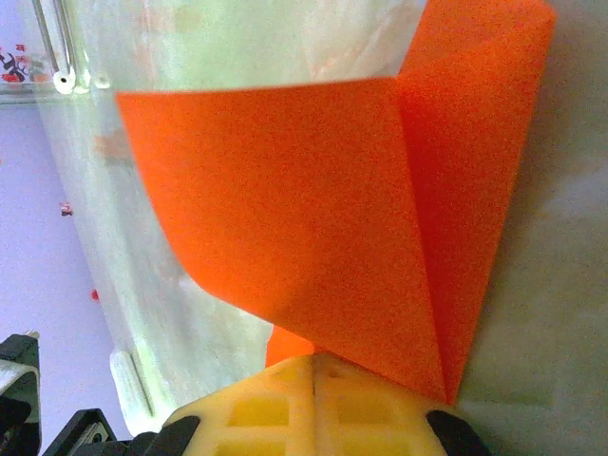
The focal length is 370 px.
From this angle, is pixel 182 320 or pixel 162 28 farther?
pixel 182 320

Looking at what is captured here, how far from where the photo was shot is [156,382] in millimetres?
340

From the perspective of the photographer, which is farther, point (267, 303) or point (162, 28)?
point (162, 28)

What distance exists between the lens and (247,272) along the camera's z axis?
3.29 inches

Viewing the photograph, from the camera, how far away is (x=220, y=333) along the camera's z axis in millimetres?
158

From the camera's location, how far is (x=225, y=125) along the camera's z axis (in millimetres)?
70

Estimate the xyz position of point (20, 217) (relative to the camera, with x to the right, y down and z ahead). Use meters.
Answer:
(-0.518, -0.021, 0.662)

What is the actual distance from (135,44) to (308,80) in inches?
4.58

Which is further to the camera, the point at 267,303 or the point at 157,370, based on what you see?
the point at 157,370

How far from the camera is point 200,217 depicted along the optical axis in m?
0.083

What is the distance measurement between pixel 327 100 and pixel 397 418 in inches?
2.16

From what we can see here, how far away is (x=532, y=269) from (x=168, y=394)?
321mm

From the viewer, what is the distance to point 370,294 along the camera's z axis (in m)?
0.068

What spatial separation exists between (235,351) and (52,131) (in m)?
0.565

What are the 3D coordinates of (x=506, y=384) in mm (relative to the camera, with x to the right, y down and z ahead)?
(31, 24, 57)

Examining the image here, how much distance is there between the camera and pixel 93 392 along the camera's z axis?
65.4cm

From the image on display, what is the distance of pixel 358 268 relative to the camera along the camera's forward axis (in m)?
0.067
